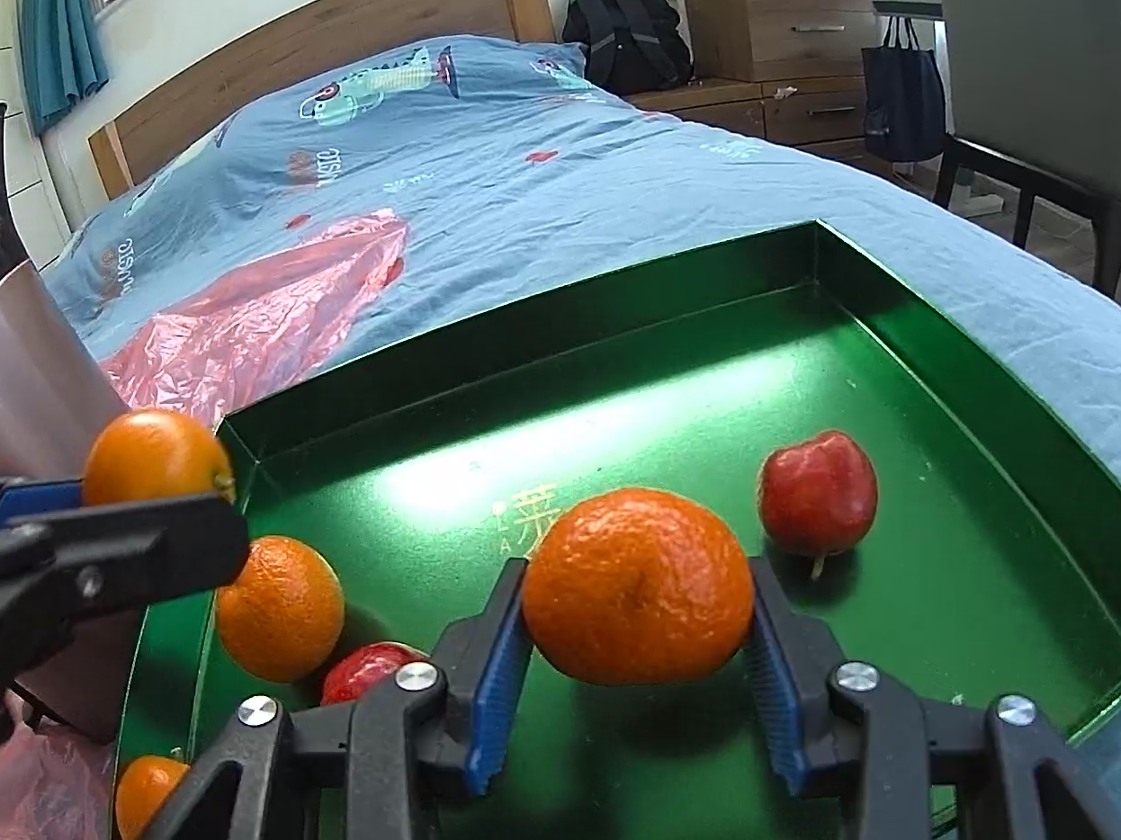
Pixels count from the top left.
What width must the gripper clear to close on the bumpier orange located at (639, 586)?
4.2 cm
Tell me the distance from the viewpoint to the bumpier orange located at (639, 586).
8.9 cm
